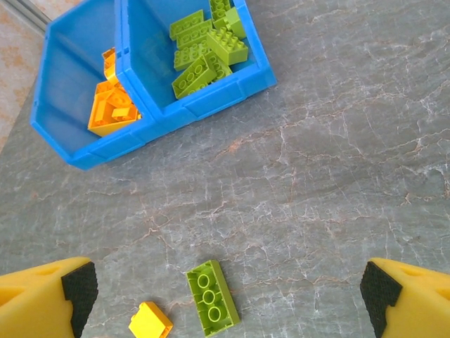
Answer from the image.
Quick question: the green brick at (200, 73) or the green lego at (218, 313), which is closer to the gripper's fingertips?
the green lego

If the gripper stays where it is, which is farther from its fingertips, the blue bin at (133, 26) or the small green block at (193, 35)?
the small green block

